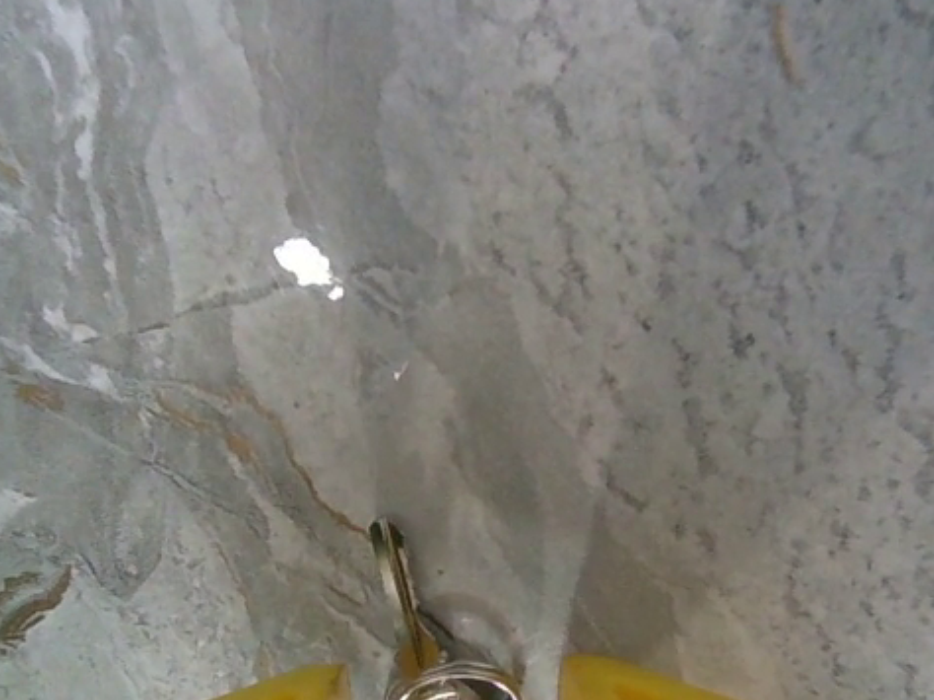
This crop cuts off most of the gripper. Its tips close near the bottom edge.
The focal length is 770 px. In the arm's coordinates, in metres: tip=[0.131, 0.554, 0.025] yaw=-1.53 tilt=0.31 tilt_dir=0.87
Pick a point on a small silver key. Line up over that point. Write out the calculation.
Small silver key: at (442, 697)
Where the gripper would land: (456, 696)
Gap right in the image ≈ -0.002 m
Gap up in the image ≈ 0.000 m
Image right, in the arm's axes = (cos(yaw), sin(yaw)) = (cos(-1.53), sin(-1.53)) = (0.041, -0.999)
Image up, in the arm's axes = (-sin(yaw), cos(yaw)) = (0.999, 0.041)
Move = gap right × image right + gap up × image up = -0.002 × (0.041, -0.999) + 0.000 × (0.999, 0.041) = (0.000, 0.002) m
Target = tip + move = (0.131, 0.554) + (0.000, 0.002) = (0.131, 0.556) m
Distance to move = √(0.000² + 0.002²) = 0.002 m
Lined up before moving (within 0.02 m)? 0.002 < 0.02, so yes
